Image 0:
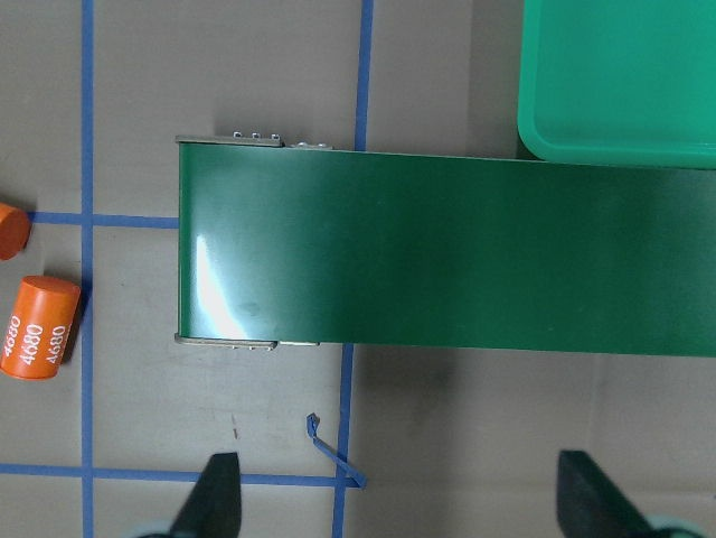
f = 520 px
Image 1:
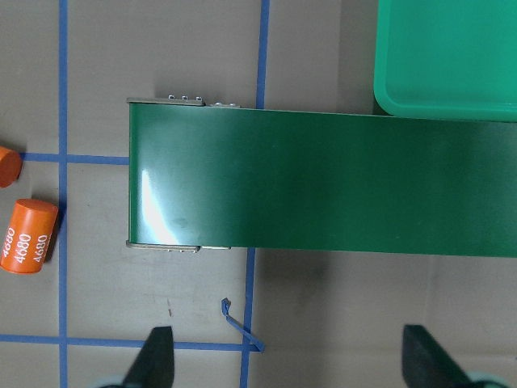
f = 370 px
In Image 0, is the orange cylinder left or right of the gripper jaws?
left
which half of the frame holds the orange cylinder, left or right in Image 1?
left
